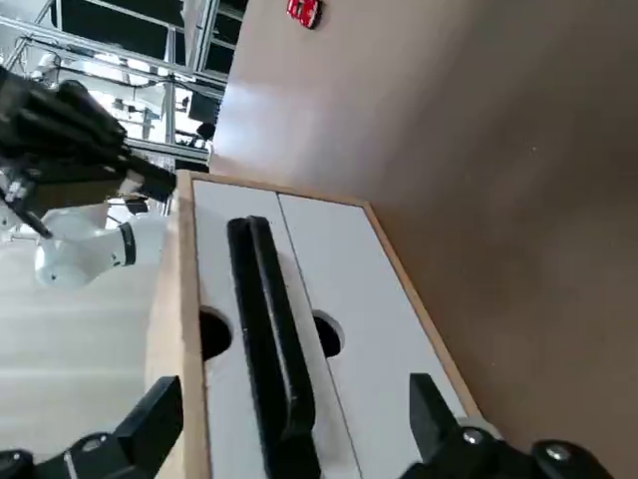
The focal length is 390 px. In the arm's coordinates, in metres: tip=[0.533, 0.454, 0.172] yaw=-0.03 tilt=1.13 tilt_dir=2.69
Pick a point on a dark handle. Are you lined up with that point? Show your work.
Dark handle: at (282, 386)
Where the gripper would land if lowered straight down: (560, 362)
Error right in the picture ≈ -0.058 m
Error up in the picture ≈ -0.010 m
Picture right, in the arm's axes = (cos(yaw), sin(yaw)) = (cos(-0.03), sin(-0.03)) = (1.000, -0.030)
Picture up, in the arm's axes = (-sin(yaw), cos(yaw)) = (0.030, 1.000)
Move = error right × picture right + error up × picture up = -0.058 × (1.000, -0.030) + (-0.010) × (0.030, 1.000) = (-0.058, -0.008) m
New position = tip + move = (0.533, 0.454) + (-0.058, -0.008) = (0.475, 0.446) m
Length of the move = √((-0.058)² + (-0.008)²) = 0.059 m
Lined up (within 0.02 m)? 0.059 ≥ 0.02, so no
